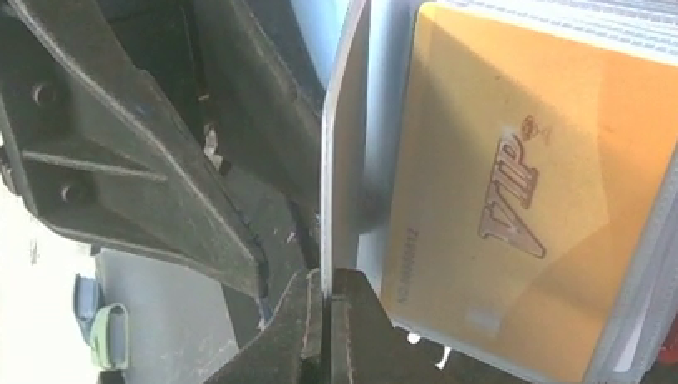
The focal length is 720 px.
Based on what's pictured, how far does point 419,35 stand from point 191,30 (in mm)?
93

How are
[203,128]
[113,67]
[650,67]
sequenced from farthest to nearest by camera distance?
[203,128] → [113,67] → [650,67]

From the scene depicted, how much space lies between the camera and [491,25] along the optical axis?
13.3 cm

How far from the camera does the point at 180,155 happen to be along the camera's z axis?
16.6 cm

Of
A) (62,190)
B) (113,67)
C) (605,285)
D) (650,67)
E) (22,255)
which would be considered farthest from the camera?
(22,255)

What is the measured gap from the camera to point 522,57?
132 millimetres

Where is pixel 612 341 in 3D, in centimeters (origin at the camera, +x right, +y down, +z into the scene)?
(5.6, 3.1, 14.8)

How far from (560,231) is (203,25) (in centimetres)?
11.9

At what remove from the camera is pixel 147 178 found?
175 millimetres

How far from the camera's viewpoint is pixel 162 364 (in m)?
0.71

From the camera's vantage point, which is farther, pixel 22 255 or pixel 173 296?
pixel 22 255

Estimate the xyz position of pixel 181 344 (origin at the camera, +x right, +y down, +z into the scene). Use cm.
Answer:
(-14.1, 13.7, 64.8)

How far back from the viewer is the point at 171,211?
17.7 centimetres

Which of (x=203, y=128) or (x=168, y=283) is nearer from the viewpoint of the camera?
(x=203, y=128)

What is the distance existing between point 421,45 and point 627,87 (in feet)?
0.13

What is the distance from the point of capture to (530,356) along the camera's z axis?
0.517 feet

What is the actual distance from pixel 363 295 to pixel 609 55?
5.9 centimetres

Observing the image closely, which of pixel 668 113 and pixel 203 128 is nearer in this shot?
pixel 668 113

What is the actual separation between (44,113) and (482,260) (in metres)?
0.12

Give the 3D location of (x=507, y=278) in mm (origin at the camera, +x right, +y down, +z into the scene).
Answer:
(36, 18, 152)

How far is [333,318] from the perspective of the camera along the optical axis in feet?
0.36

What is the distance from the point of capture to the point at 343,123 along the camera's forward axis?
0.14 m
